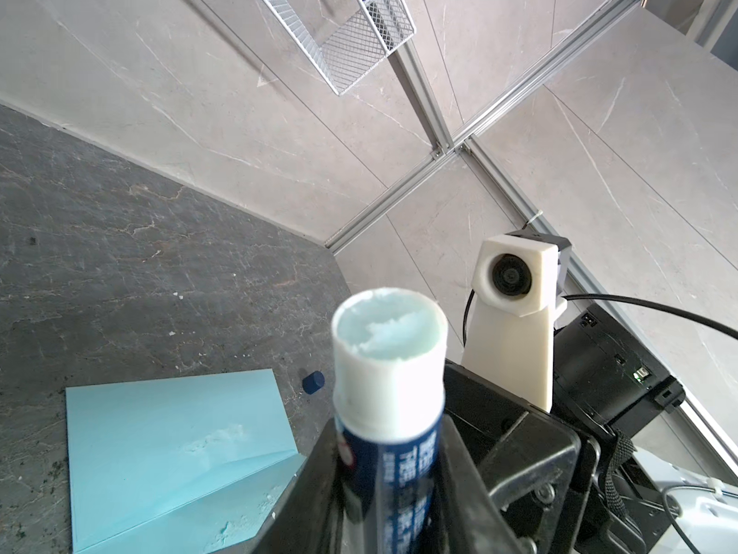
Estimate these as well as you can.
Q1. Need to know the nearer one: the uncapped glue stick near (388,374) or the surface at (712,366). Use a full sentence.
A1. Of the uncapped glue stick near (388,374) and the surface at (712,366), nearest the camera position is the uncapped glue stick near (388,374).

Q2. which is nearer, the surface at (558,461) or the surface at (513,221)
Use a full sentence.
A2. Of the surface at (558,461) and the surface at (513,221), the shallower in depth is the surface at (558,461).

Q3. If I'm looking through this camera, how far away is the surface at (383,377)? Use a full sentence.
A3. Relative to the camera, the surface at (383,377) sits at a depth of 5.7 cm.

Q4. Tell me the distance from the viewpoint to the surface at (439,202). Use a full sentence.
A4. The surface at (439,202) has a depth from the camera of 81.6 cm.

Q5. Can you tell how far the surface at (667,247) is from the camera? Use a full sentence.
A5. In this image, the depth of the surface at (667,247) is roughly 56.9 cm.

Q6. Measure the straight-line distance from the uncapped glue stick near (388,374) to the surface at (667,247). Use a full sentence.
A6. Taking depth into account, the uncapped glue stick near (388,374) and the surface at (667,247) are 78.4 cm apart.

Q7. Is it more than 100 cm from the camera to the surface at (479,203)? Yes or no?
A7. no

